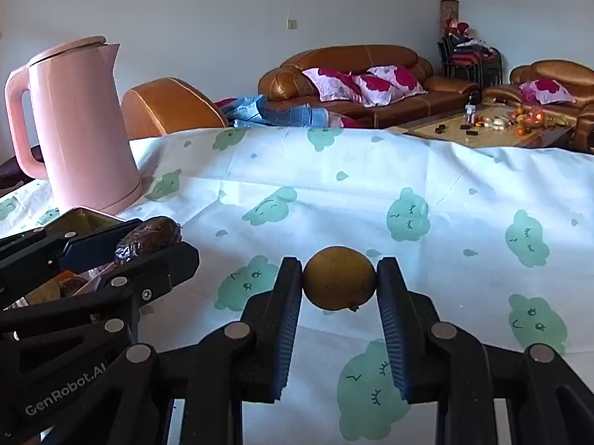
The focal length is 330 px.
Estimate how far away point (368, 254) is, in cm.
27.8
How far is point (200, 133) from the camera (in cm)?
45.2
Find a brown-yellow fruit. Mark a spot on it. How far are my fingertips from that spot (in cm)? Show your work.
Where the fingertips would meet: at (339, 273), depth ≈ 12.9 cm
Brown-yellow fruit: at (338, 279), depth ≈ 11.3 cm
Ahead = object depth − fingertip depth = 11.3 − 12.9 = -1.6 cm
Right of the fingertips ≈ 0.0 cm
Down from the fingertips ≈ -0.2 cm
Straight-line distance = √(ahead² + right² + down²) = √((-1.6)² + 0.0² + (-0.2)²) = 1.6 cm
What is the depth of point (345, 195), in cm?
35.5
